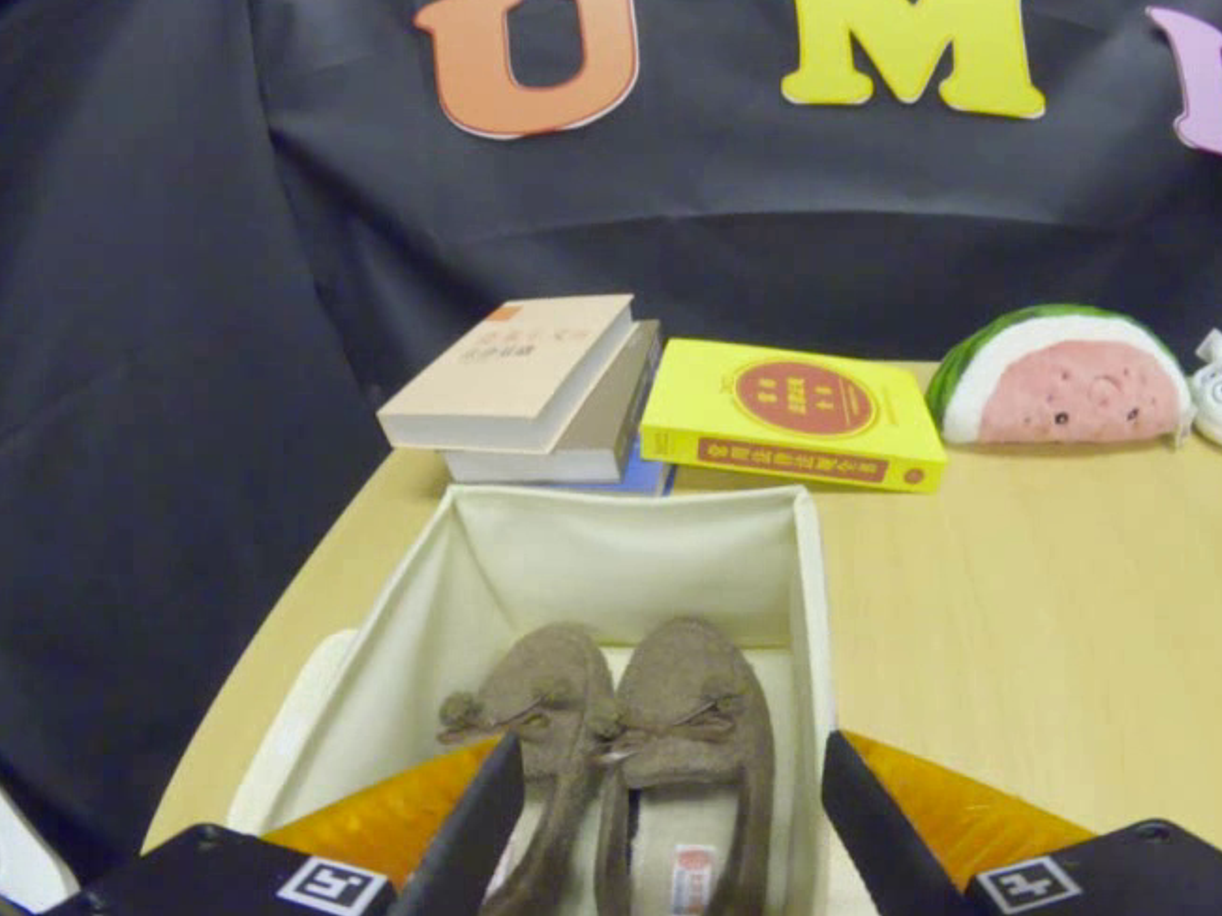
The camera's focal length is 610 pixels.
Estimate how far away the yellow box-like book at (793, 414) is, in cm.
54.3
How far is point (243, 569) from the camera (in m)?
0.71
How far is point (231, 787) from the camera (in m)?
0.28
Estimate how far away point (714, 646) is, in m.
0.31
